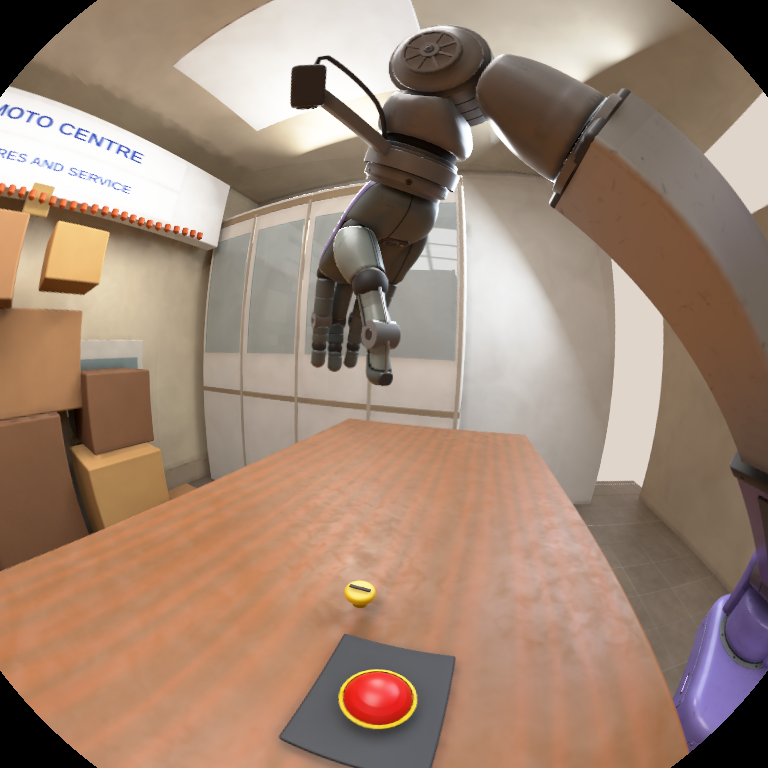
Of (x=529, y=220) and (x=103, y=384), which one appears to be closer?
(x=103, y=384)

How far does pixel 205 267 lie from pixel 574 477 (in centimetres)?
406.4

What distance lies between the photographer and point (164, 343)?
202.2cm

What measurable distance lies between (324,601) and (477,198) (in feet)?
9.536

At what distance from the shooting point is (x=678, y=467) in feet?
4.827

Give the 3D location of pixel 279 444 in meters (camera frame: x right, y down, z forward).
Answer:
(-0.814, 0.471, 2.118)

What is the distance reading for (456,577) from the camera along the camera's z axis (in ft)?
1.123

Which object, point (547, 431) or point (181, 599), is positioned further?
point (547, 431)

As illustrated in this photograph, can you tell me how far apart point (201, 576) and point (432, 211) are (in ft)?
1.621

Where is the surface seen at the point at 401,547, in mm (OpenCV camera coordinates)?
(29, 268, 421)

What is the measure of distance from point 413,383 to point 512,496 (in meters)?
1.222

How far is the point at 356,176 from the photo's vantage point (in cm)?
241.6

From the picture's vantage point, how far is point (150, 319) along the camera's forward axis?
1.843m

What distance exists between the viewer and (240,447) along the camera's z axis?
2252 millimetres

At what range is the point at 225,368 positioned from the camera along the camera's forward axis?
2.232 meters

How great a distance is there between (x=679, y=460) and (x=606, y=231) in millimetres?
2857

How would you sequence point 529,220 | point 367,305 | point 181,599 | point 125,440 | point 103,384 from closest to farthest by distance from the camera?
point 367,305, point 181,599, point 103,384, point 125,440, point 529,220

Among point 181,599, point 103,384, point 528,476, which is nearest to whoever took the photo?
point 181,599

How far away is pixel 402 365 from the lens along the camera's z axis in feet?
5.879

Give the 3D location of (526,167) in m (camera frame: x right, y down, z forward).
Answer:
(1.317, -2.001, 1.912)

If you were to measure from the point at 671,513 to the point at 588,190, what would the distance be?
9.744 ft

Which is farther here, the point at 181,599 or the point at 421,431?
the point at 421,431

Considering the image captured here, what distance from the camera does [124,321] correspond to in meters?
1.595
